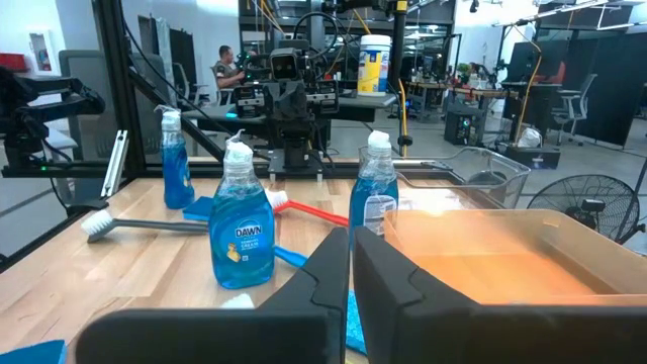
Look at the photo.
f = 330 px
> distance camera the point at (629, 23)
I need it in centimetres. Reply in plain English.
As far as I can tell, the point at (629, 23) is 444.5 centimeters from the camera.
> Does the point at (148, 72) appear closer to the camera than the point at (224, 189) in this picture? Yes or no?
no
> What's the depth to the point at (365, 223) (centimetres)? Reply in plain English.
The point at (365, 223) lies at roughly 45.0 centimeters from the camera.
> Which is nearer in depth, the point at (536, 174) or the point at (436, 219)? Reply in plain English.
Of the point at (536, 174) and the point at (436, 219), the camera is closer to the point at (436, 219).
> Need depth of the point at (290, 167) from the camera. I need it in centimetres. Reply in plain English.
The estimated depth of the point at (290, 167) from the camera is 77.1 centimeters.
